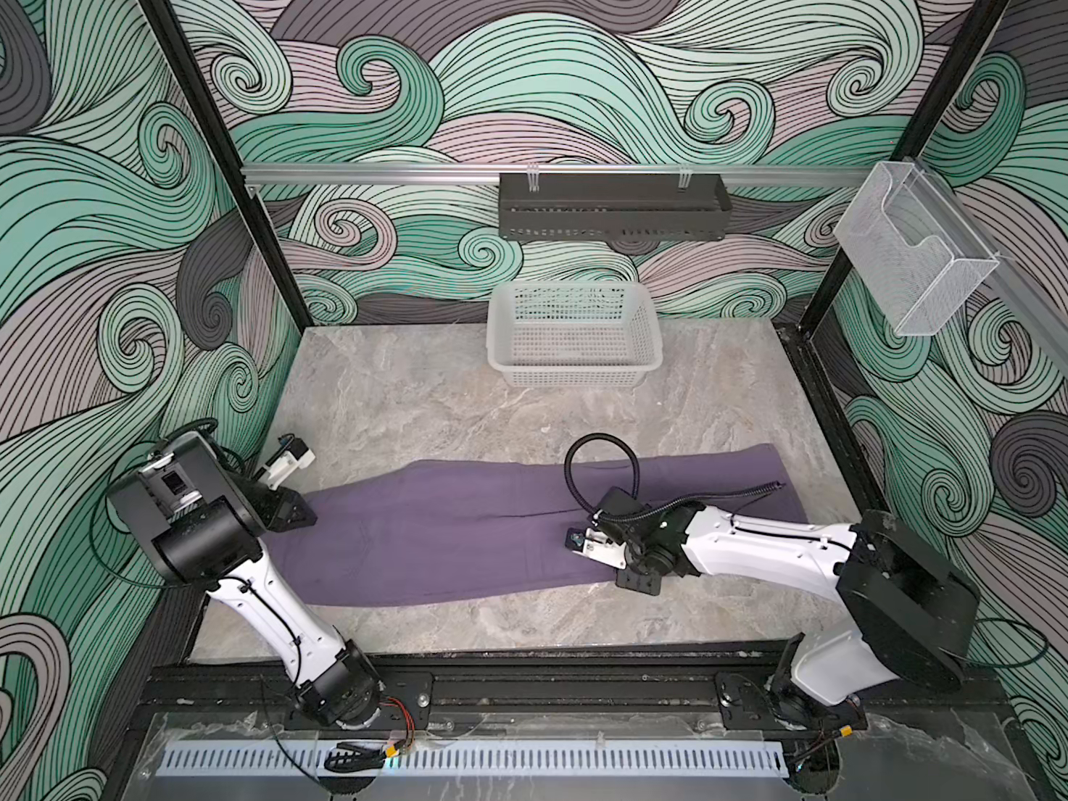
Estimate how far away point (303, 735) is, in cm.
72.2
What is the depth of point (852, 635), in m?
0.53
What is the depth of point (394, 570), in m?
0.86
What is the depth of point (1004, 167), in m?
0.77
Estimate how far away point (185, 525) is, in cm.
52.3
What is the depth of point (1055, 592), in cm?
69.2
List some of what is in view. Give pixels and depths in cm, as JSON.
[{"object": "white slotted cable duct", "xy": [689, 765], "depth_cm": 70.4}, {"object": "white perforated plastic basket", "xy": [538, 333], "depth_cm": 121.9}, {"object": "black base mounting rail", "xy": [181, 702], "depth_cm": 75.9}]
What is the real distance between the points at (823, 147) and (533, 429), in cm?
74.5
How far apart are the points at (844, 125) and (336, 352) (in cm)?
109.9
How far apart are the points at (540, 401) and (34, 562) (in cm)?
78.2
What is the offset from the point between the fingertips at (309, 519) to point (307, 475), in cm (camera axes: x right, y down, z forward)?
-3.3, -6.3, 6.5
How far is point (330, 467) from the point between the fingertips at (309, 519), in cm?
11.2
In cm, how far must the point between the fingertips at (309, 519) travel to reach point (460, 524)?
26.3
